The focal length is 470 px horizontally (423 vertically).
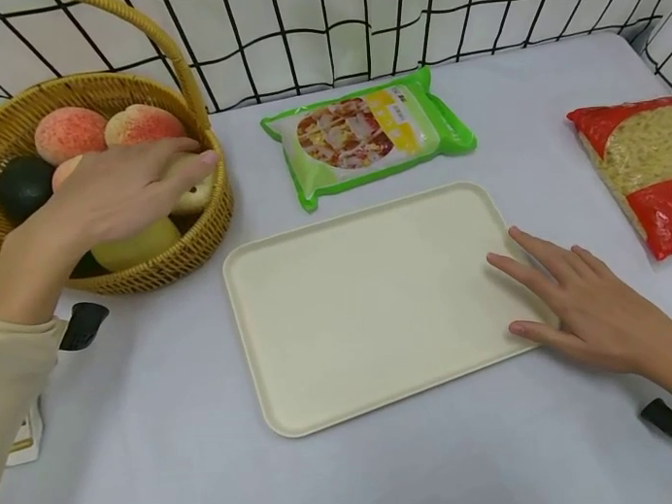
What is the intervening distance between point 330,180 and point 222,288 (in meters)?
0.169

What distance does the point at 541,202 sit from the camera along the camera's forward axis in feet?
1.695

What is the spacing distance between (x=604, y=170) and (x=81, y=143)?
56.8cm

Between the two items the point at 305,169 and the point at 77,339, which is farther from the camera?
the point at 305,169

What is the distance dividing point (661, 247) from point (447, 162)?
258mm

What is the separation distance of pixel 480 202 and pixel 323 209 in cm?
17.7

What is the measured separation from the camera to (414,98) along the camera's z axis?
55.4 centimetres

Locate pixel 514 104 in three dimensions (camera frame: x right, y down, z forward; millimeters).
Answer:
(230, -212, 579)

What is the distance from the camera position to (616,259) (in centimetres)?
48.3

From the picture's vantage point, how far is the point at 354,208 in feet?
1.716

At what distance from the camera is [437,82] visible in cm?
60.8

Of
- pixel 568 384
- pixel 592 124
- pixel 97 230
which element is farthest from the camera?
pixel 592 124

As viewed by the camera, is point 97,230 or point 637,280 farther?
point 637,280

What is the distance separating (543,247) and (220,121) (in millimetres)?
406

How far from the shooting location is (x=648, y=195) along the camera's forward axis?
47.8 centimetres

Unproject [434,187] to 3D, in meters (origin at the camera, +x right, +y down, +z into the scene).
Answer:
(0.111, -0.081, 0.522)

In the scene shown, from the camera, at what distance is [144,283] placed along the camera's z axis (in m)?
0.480

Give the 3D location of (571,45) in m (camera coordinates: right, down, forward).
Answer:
(0.328, -0.321, 0.612)

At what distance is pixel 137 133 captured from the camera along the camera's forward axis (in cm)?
49.4

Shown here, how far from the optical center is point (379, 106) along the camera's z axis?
21.46 inches

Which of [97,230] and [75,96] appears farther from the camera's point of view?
[75,96]

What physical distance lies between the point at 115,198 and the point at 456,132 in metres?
0.362

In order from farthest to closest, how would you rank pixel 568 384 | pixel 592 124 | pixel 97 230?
pixel 592 124
pixel 568 384
pixel 97 230
